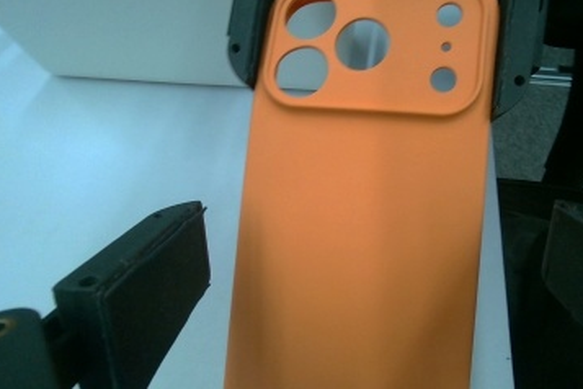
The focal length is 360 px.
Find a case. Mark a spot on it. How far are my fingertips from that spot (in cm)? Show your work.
Where the fingertips would meet: pixel (368, 216), depth ≈ 11.4 cm
Case: pixel (368, 224), depth ≈ 10.1 cm
Ahead = object depth - fingertip depth = 10.1 - 11.4 = -1.3 cm
Right of the fingertips ≈ -0.1 cm
Down from the fingertips ≈ 0.2 cm
Total distance = sqrt(ahead^2 + right^2 + down^2) = sqrt((-1.3)^2 + (-0.1)^2 + 0.2^2) = 1.3 cm
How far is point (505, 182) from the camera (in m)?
0.437
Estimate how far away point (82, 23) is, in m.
0.249
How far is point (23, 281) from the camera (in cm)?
21.2
